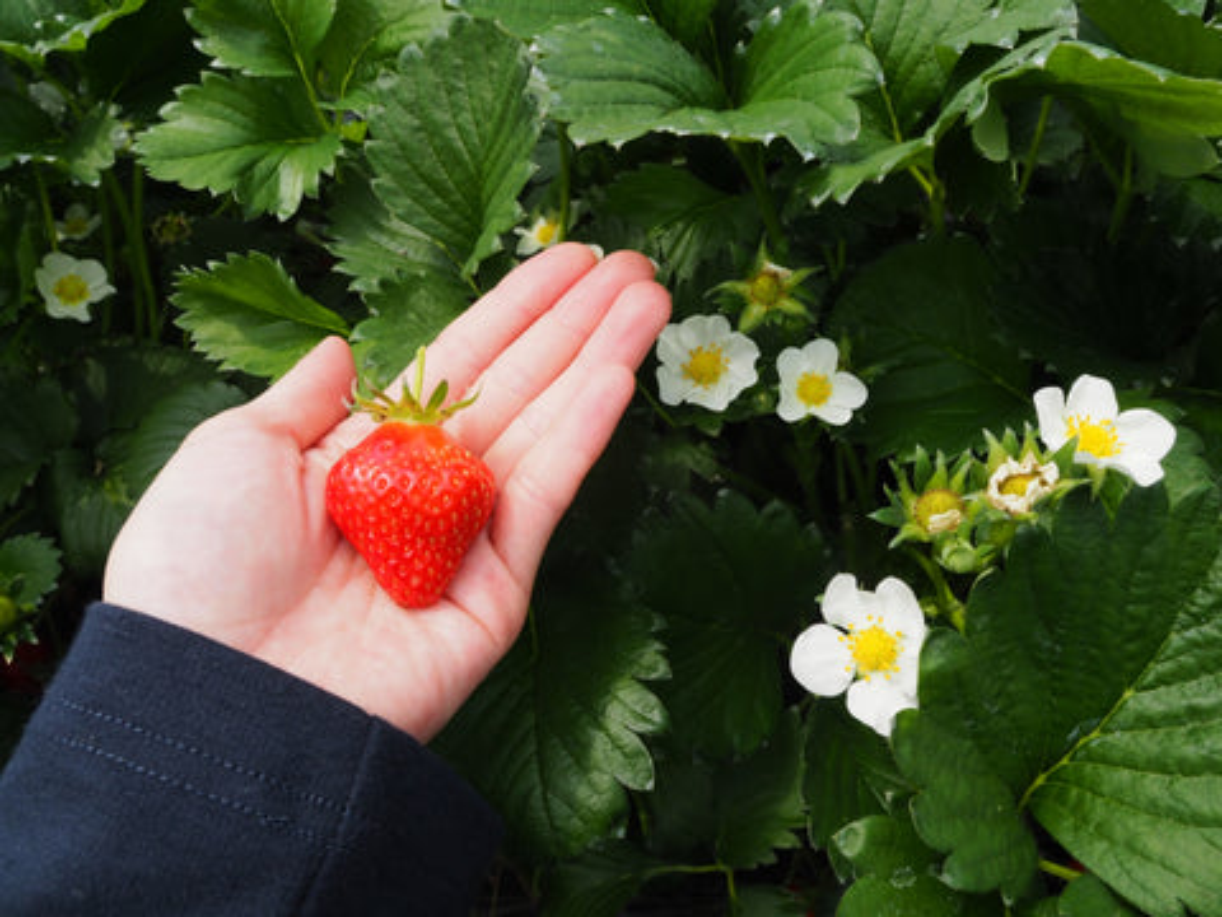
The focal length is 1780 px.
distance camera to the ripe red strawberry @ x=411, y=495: 15 in
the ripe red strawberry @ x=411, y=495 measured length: 2 in
